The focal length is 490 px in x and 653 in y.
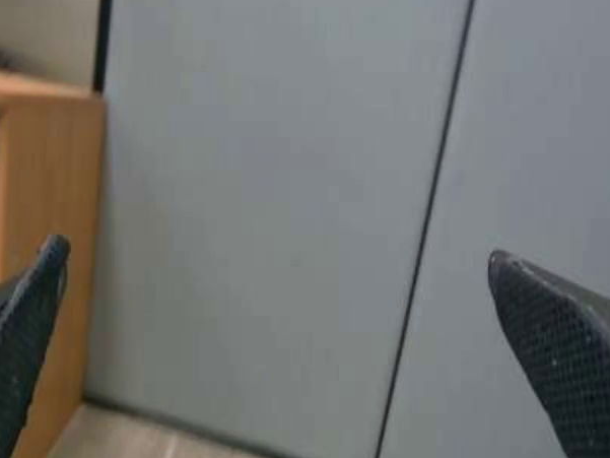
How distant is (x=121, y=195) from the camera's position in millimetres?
797

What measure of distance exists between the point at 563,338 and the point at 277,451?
0.804 m

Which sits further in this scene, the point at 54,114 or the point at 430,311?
the point at 430,311

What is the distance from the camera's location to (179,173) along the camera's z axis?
0.794 m

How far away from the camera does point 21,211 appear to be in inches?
21.31

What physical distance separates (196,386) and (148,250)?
0.647 ft

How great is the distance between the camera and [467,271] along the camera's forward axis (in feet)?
2.686

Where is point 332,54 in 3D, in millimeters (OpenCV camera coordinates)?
(39, -201, 780)

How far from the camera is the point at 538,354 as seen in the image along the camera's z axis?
0.359ft

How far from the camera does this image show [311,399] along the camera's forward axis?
0.837 m

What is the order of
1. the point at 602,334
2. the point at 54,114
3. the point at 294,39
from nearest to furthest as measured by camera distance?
the point at 602,334, the point at 54,114, the point at 294,39

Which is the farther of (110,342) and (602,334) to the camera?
(110,342)

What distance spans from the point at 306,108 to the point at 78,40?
37.6cm

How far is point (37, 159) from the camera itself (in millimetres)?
562

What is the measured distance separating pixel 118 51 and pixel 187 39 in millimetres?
115

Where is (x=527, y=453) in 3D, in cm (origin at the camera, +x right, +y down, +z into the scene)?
(37.0, 28.4, 85.0)

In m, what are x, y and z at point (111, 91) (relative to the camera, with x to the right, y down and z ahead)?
(-0.318, -0.169, 0.780)

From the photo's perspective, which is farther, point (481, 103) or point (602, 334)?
point (481, 103)

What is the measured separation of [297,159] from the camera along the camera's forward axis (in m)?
0.795

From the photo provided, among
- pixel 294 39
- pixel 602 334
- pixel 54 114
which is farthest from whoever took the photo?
pixel 294 39

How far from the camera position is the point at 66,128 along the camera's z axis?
63.5 centimetres

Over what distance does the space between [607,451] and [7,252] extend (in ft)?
1.893

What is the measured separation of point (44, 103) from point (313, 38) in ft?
1.319
